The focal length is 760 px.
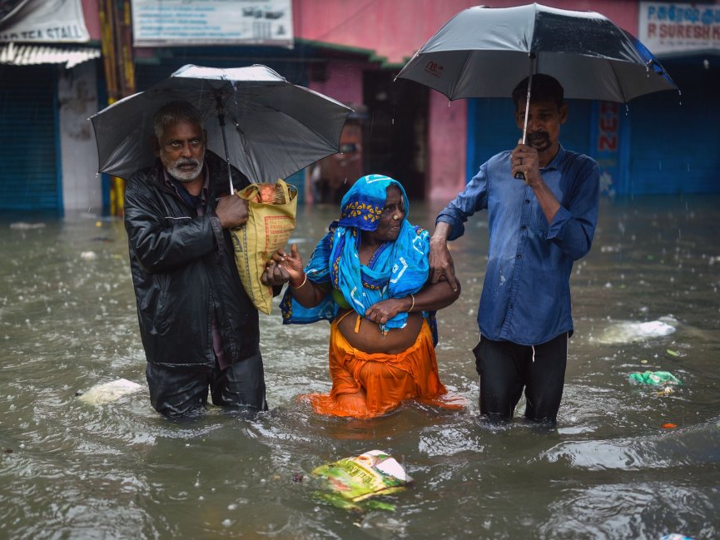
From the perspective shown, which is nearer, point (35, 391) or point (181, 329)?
point (181, 329)

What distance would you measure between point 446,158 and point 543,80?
46.7 feet

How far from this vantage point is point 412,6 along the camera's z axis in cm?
1638

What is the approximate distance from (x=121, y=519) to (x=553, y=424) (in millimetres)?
2111

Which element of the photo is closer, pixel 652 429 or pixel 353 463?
pixel 353 463

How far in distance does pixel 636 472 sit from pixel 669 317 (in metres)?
3.54

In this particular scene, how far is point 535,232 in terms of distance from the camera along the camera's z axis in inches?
140

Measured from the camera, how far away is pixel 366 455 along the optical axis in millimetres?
3343

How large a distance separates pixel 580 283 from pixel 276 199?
5574mm

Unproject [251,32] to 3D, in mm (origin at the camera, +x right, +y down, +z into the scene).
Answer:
(-2087, -4590, 14641)

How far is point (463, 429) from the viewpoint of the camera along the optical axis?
13.0ft

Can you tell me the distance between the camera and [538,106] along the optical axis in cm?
346

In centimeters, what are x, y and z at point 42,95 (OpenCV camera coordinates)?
(-634, -349, 1510)

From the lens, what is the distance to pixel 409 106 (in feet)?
59.7

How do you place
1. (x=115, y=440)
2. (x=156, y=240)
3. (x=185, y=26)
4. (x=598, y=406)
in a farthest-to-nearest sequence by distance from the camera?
(x=185, y=26) → (x=598, y=406) → (x=115, y=440) → (x=156, y=240)

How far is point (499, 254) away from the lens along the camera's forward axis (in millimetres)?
3656

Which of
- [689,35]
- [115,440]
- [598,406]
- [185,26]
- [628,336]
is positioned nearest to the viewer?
[115,440]

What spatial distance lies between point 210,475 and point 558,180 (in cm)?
208

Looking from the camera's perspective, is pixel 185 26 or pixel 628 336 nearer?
pixel 628 336

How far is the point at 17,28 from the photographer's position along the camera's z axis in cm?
1309

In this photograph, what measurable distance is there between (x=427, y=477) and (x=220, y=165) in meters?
1.75

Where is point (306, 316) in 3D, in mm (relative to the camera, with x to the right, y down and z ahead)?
(-283, 248, 4042)

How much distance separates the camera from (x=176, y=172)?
3399 millimetres
